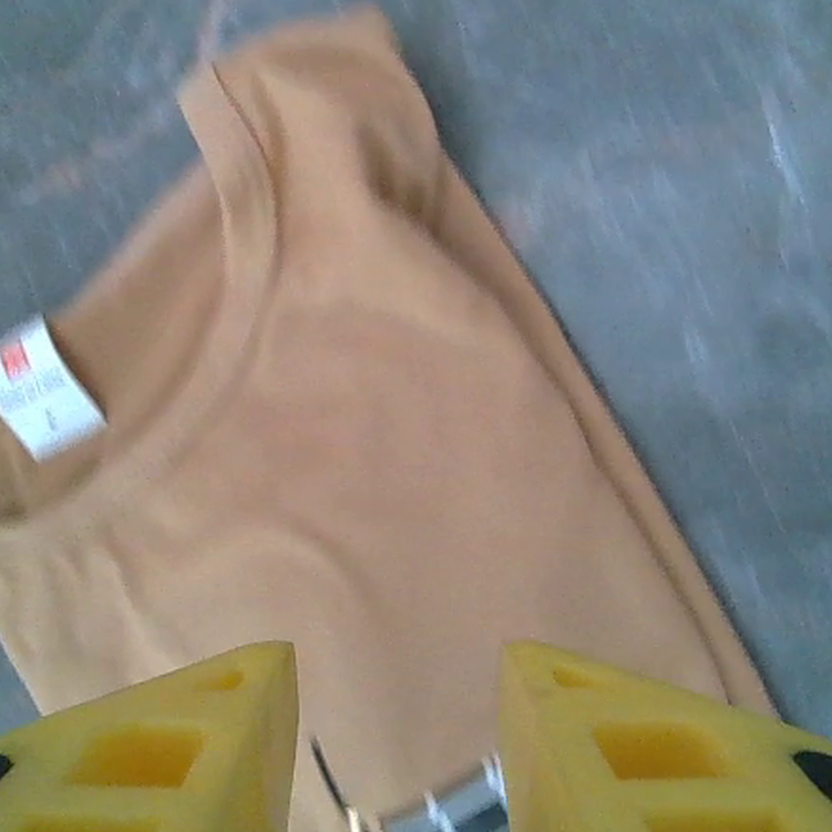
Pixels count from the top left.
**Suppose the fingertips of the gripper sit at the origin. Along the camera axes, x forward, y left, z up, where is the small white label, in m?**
(0.119, 0.105, 0.038)

